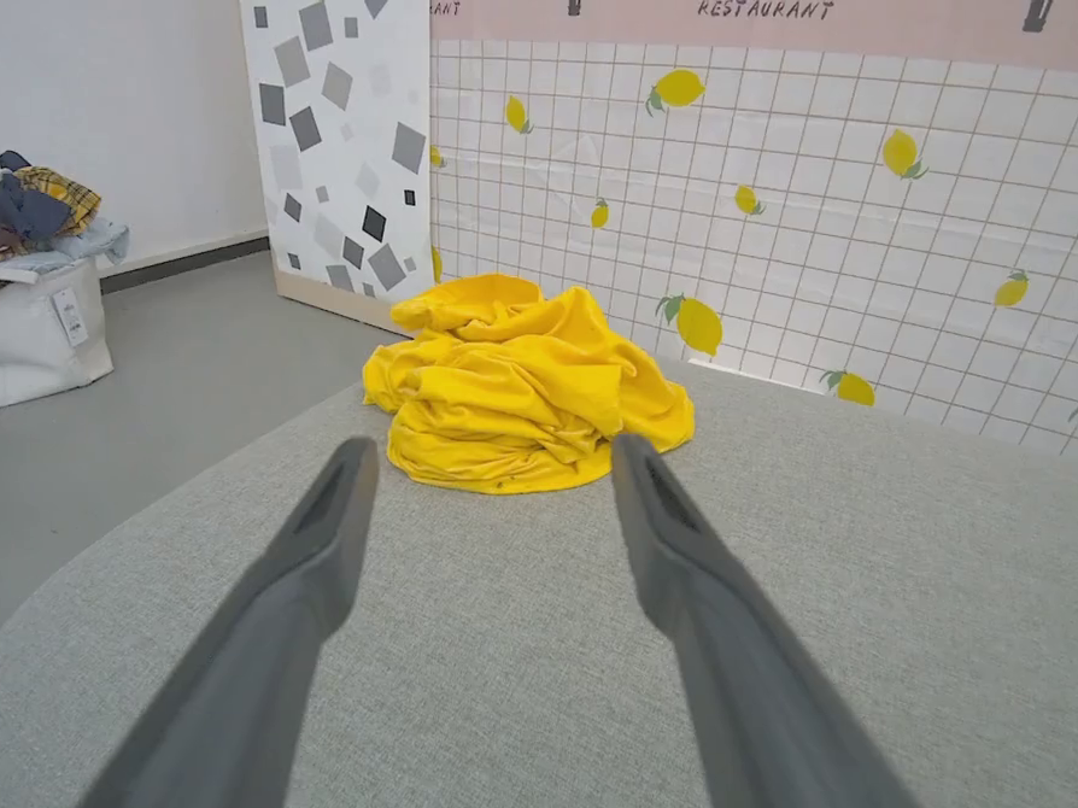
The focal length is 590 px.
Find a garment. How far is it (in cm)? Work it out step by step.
Location: (523, 385)
Edge pixels: (388, 433), (627, 340)
Size in the image = √((627 - 388)² + (433 - 340)²) = 256 px
Physical size ≈ 15.8 cm
Distance = focal length · physical size / size in the image = 590 · 15.8 / 256 = 36.4 cm
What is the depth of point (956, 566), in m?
0.294
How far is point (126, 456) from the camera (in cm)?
100.3
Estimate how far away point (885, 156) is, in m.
0.764
